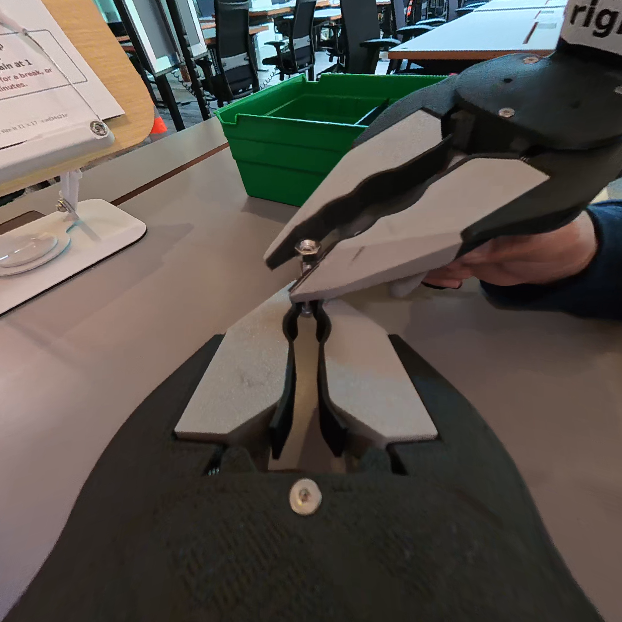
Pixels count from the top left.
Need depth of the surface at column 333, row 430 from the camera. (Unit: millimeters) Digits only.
74

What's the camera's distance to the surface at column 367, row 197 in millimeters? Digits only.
120

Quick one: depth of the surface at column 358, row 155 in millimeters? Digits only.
121

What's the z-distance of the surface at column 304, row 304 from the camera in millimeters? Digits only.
123

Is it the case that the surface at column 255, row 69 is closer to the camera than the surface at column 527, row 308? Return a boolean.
False

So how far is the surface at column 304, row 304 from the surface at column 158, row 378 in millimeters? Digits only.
150

